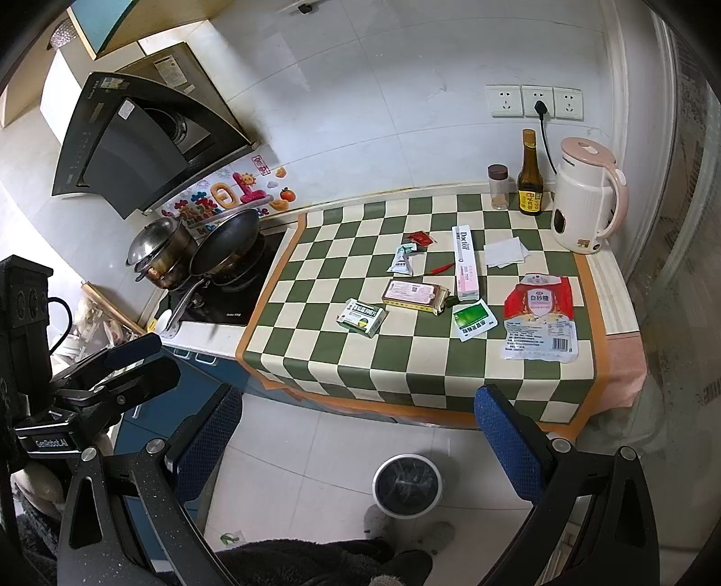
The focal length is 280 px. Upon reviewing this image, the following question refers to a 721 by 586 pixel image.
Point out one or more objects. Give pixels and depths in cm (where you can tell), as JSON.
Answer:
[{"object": "pink-white box", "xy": [467, 263], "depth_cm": 57.9}, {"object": "red-and-clear bag", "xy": [540, 315]}, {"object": "cloth", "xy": [405, 374], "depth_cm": 51.4}, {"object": "kettle", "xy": [583, 202], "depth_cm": 40.1}, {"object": "green sachet", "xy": [472, 319], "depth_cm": 52.5}]

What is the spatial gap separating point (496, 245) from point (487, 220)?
0.330 ft

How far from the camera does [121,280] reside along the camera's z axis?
0.954m

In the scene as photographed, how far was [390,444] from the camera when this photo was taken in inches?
45.30

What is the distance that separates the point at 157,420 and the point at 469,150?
65.26 inches

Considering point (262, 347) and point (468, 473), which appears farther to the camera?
point (468, 473)

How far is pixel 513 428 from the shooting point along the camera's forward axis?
0.078m

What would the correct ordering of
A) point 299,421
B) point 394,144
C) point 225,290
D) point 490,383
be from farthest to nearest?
point 299,421 > point 225,290 > point 394,144 > point 490,383

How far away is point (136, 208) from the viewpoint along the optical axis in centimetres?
63.1

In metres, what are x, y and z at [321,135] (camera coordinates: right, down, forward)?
(-0.113, -0.500, 0.691)

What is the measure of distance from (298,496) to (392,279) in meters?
1.169

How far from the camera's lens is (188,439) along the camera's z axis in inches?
2.84

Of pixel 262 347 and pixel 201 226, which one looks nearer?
pixel 262 347

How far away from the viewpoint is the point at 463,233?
0.632 meters

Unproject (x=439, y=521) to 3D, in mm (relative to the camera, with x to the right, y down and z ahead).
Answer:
(333, 895, 868)

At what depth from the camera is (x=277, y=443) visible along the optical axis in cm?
132.7

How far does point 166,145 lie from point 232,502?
5.591 feet

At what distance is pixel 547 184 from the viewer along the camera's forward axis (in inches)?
24.42
